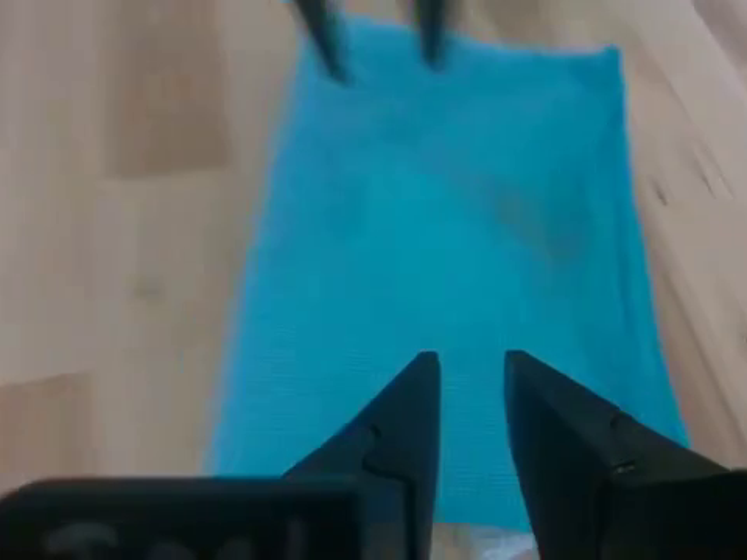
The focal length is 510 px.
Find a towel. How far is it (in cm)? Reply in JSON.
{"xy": [445, 243], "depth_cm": 20.1}
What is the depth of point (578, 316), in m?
0.195
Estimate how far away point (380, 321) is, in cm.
18.3
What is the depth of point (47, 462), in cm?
15.1
